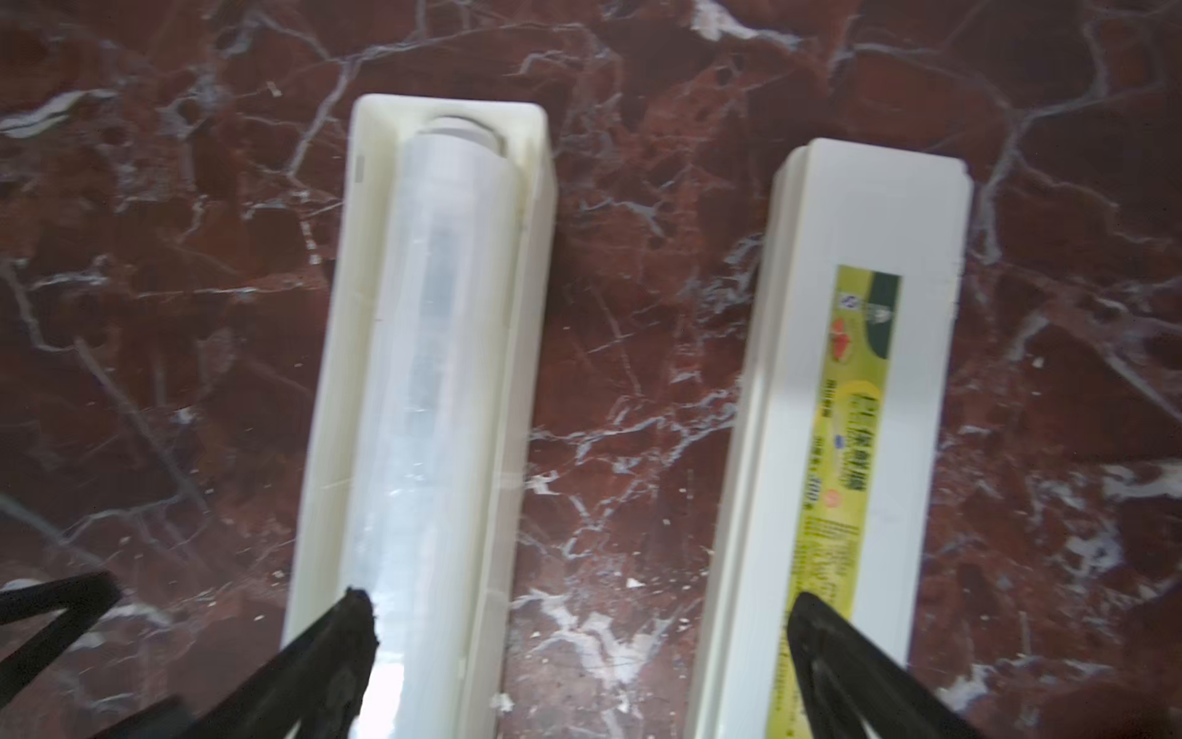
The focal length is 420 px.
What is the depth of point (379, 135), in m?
0.189
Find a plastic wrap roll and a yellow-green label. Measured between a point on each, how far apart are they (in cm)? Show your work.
Plastic wrap roll: at (441, 319), depth ≈ 18.4 cm
Yellow-green label: at (856, 363), depth ≈ 20.4 cm
Difference in the image plane ≈ 19.9 cm
Depth difference = 20.4 - 18.4 = 2.0 cm
Distance = sqrt(difference in the image plane^2 + depth difference^2) = sqrt(19.9^2 + 2.0^2) = 20.0 cm
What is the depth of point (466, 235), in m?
0.183
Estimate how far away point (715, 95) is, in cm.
25.0
